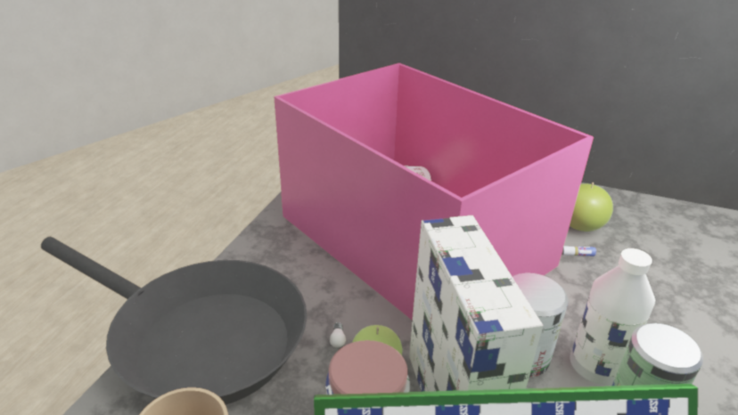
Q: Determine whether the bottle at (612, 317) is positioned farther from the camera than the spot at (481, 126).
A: No
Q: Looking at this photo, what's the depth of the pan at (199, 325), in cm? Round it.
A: 72
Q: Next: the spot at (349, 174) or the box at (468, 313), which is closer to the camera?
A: box at (468, 313)
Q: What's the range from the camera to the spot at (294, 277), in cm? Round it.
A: 82
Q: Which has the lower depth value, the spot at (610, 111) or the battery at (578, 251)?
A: battery at (578, 251)
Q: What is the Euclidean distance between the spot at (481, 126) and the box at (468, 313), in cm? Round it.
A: 47
